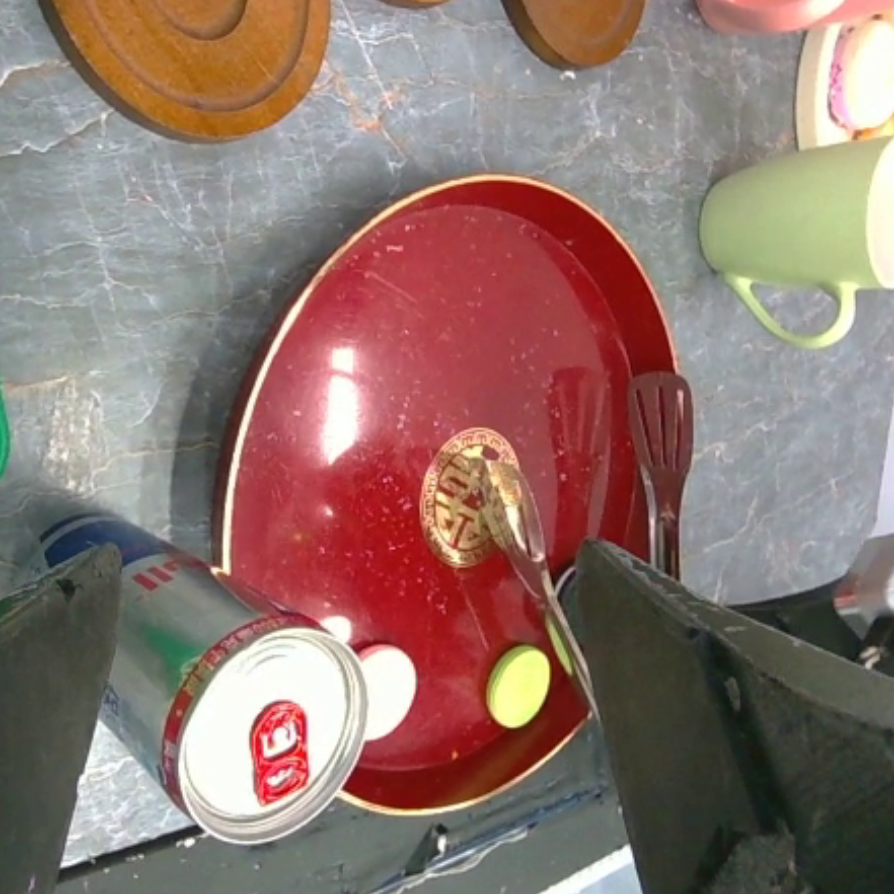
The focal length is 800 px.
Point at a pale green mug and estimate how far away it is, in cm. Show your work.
Position in the image: (838, 217)
Endpoints: (777, 157), (890, 289)
Apparent span = √((890 - 777)² + (289 - 157)²) = 174 px
Actual span ≈ 9.9 cm
Distance = focal length · actual span / apparent span = 800 · 9.9 / 174 = 45.5 cm
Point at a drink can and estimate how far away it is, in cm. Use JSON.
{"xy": [238, 700], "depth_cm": 17.6}
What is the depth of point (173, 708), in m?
0.172
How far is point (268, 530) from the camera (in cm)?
32.8
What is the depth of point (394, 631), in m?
0.377
